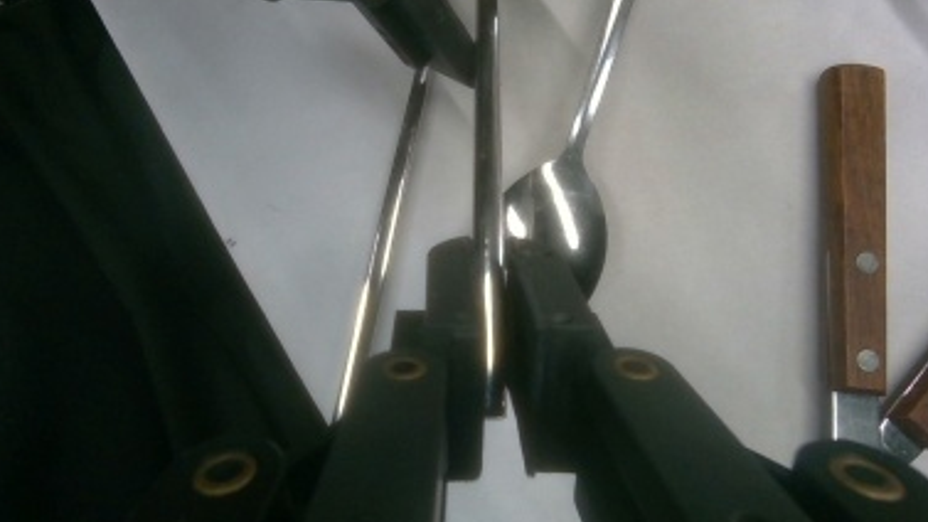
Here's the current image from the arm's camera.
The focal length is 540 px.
1. From the camera's viewpoint, on which side of the spoon near (552,203) is the tan handle near (850,82) located: right or left?
Right.
2. If the spoon near (552,203) and the tan handle near (850,82) were swept leftward together in the camera's view, which of the tan handle near (850,82) or the spoon near (552,203) would be at the back, liable to be bumped from behind?
The tan handle.
